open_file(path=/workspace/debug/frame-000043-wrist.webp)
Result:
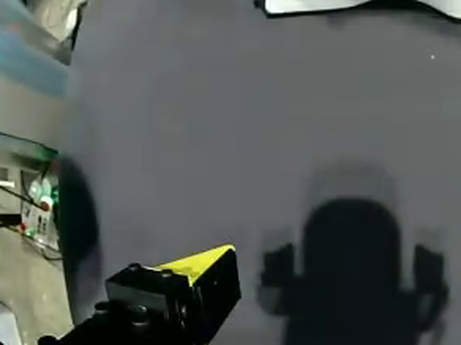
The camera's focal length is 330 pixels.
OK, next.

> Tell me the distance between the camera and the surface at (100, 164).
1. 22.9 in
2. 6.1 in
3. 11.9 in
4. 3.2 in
3
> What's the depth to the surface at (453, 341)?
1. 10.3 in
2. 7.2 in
2
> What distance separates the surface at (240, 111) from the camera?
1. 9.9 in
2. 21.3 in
1
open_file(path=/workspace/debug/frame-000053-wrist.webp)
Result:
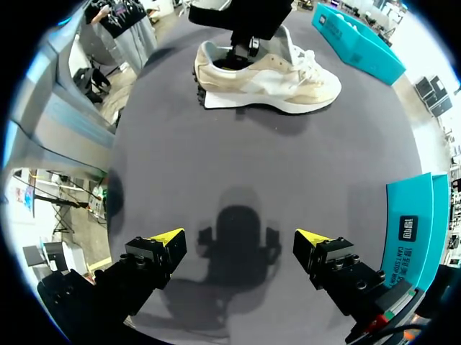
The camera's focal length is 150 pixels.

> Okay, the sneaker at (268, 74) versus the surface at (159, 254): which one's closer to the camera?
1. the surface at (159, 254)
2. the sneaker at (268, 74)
1
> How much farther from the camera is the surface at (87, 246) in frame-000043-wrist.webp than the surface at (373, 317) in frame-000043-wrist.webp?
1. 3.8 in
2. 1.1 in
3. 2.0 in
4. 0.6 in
1
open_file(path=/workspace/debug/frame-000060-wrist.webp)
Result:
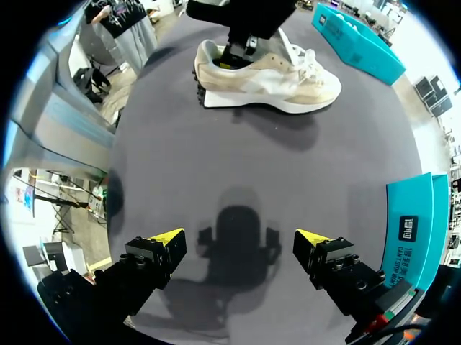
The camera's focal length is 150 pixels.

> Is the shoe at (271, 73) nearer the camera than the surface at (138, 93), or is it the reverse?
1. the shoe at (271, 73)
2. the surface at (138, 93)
1
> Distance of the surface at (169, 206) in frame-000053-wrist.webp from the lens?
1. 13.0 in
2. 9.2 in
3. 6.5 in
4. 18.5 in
2
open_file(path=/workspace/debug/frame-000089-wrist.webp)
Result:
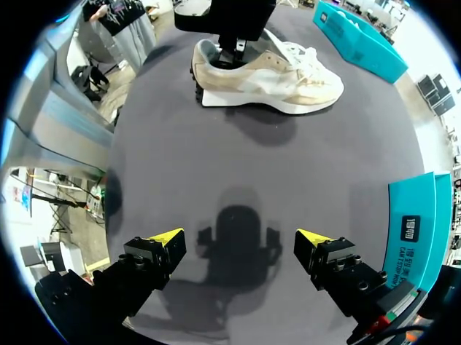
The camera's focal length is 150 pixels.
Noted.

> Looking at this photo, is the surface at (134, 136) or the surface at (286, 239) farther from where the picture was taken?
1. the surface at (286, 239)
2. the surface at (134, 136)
2
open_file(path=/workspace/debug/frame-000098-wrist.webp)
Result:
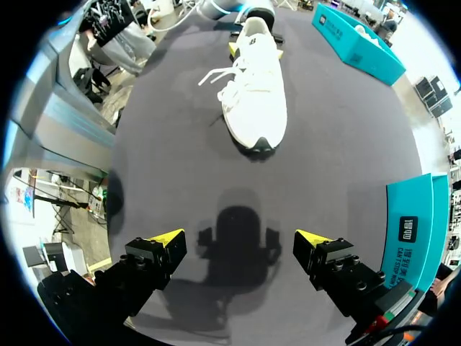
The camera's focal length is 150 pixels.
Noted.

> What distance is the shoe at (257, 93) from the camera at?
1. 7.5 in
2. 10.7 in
1
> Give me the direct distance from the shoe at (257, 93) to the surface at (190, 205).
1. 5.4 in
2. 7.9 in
2
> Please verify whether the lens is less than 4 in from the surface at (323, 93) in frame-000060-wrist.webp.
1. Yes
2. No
2
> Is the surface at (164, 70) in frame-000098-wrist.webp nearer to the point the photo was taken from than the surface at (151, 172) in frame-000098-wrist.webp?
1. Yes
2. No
2
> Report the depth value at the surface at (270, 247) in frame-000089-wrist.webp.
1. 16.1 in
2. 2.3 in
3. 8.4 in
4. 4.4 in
3
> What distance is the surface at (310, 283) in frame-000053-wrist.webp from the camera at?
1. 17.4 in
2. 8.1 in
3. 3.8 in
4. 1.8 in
2
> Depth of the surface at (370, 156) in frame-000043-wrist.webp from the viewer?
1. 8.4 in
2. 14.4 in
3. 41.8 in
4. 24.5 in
1
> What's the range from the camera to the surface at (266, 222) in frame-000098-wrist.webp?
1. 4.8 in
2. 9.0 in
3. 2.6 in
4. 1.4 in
2
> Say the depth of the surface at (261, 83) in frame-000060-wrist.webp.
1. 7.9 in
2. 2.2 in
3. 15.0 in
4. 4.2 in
1
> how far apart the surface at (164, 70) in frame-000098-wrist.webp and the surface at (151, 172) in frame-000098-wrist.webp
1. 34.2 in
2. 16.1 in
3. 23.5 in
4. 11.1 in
4
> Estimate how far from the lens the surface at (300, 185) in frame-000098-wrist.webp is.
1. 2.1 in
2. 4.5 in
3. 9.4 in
3
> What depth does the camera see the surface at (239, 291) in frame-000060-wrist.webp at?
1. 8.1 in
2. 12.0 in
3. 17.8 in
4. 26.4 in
1
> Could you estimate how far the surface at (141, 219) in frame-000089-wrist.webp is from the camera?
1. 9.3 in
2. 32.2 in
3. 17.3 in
1
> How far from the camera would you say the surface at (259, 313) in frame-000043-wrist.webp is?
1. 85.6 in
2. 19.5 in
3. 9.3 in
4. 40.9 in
3
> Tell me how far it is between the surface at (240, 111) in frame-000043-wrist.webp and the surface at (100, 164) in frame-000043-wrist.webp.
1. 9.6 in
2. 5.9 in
2
